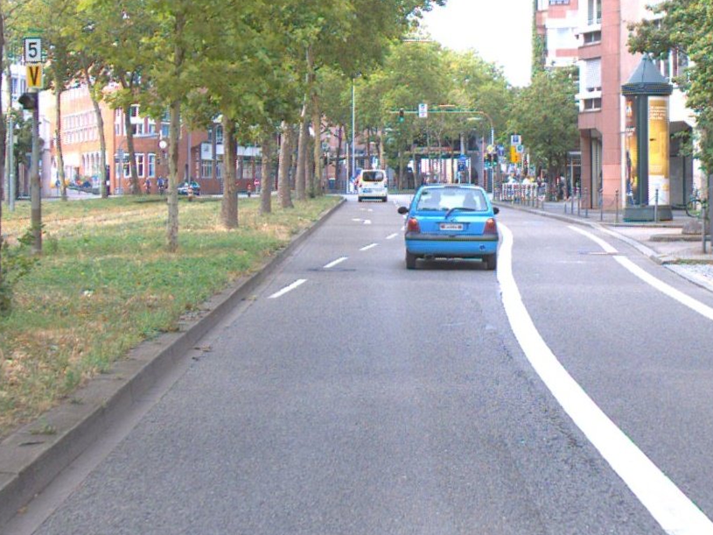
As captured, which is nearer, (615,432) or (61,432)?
(61,432)

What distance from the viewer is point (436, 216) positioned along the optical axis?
2315 centimetres

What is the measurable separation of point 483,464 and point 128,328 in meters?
5.17

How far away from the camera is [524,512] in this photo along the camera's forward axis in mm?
6585

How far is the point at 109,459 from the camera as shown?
7.90 metres

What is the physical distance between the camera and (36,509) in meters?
6.62

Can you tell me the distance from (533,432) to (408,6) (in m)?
58.9

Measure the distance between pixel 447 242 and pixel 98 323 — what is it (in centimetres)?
1130

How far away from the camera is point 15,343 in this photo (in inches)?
431

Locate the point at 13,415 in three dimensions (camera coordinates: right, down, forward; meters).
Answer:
(-1.94, 0.79, 8.17)

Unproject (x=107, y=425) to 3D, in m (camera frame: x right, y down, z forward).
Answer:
(-1.49, 0.89, 8.62)

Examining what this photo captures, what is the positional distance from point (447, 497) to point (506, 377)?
408cm

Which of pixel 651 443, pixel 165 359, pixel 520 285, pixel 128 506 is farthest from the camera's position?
pixel 520 285

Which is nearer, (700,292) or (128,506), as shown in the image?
(128,506)

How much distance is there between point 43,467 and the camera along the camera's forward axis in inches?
275

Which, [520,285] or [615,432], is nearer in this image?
[615,432]

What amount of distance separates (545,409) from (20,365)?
365 cm

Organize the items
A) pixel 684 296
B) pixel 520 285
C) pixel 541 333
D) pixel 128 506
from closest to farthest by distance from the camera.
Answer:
1. pixel 128 506
2. pixel 541 333
3. pixel 684 296
4. pixel 520 285

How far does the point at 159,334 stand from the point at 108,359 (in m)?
1.99

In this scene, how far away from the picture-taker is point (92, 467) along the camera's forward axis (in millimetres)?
7622

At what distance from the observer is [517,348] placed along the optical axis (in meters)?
12.8

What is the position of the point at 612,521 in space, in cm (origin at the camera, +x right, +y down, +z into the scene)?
(115, 108, 637)

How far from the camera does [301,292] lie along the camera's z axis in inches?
752
